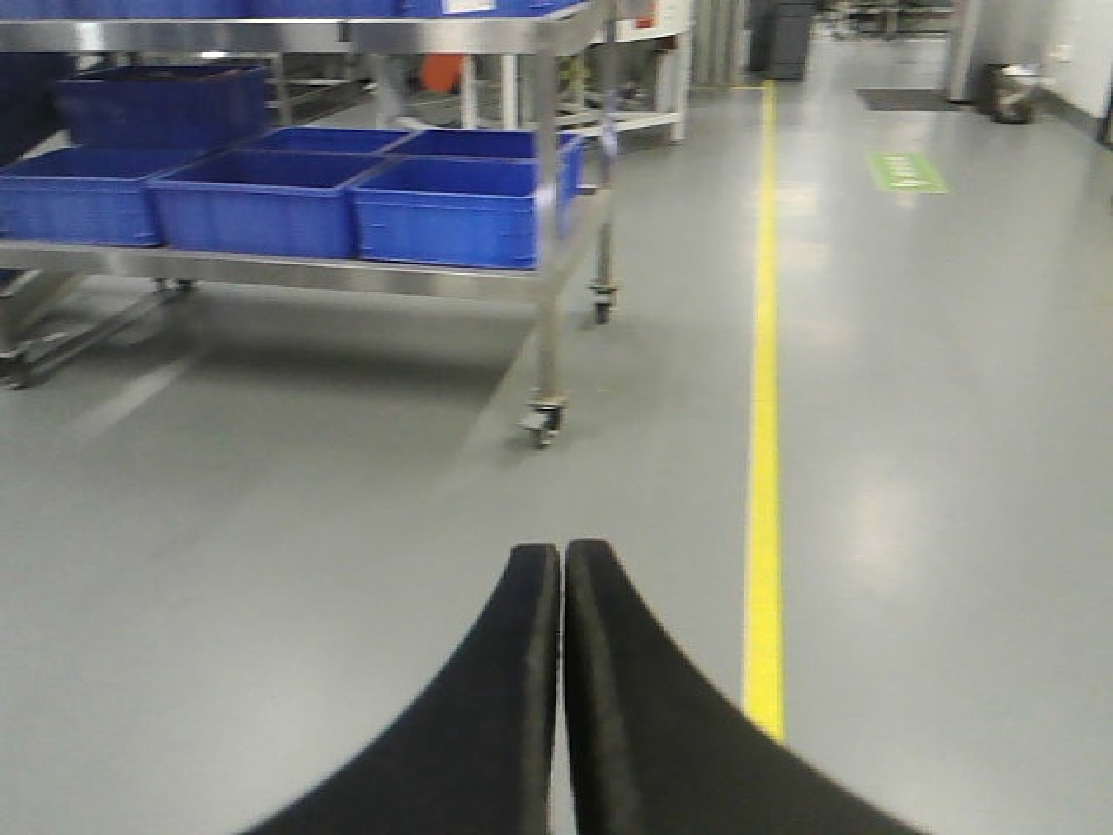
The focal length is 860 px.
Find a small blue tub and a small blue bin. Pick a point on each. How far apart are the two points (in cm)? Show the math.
Small blue tub: at (461, 213), depth ≈ 186.2 cm
Small blue bin: at (240, 200), depth ≈ 195.6 cm
Offset in the image plane ≈ 51.0 cm
Depth offset = 195.6 - 186.2 = 9.4 cm
Total distance = √(offset in the image plane² + depth offset²) = √(51.0² + 9.4²) = 51.9 cm
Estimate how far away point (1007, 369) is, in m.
2.248
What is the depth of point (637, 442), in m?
1.972
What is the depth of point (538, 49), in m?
1.589
